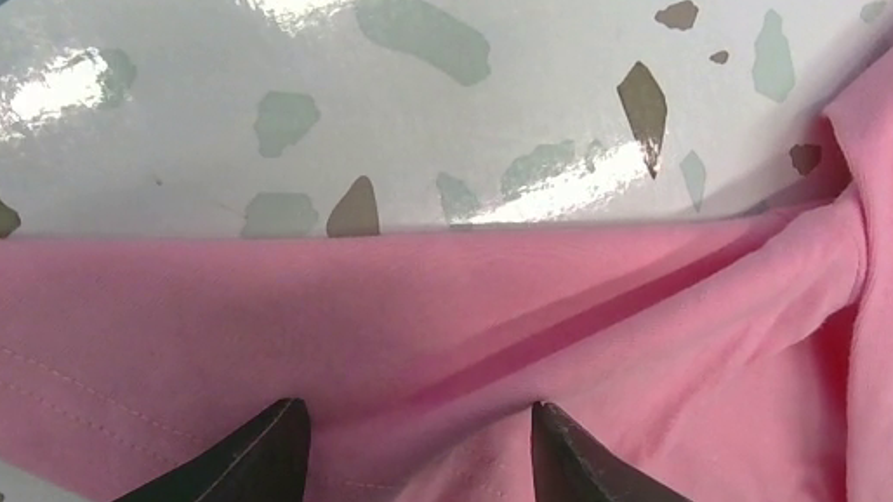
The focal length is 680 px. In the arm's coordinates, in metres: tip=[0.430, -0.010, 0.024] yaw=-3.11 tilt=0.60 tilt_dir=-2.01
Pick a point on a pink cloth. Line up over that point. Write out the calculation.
Pink cloth: at (793, 365)
Spot straight below the gripper: (406, 397)
Offset right in the picture ~ 0.116 m
Offset up in the picture ~ -0.008 m, ignoring height (the point only appears above the landing spot because of the viewpoint)
Picture right, in the arm's axes = (cos(yaw), sin(yaw)) = (cos(-3.11), sin(-3.11)) = (-1.000, -0.032)
Picture up, in the arm's axes = (-sin(yaw), cos(yaw)) = (0.032, -1.000)
Move = offset right * picture right + offset up * picture up = 0.116 * (-1.000, -0.032) + (-0.008) * (0.032, -1.000) = (-0.116, 0.004) m
Goal = tip + move = (0.430, -0.010) + (-0.116, 0.004) = (0.314, -0.006) m
Length of the move = sqrt((-0.116)**2 + 0.004**2) = 0.116 m
Lined up to begin with (within 0.02 m)? 0.116 >= 0.02, so no
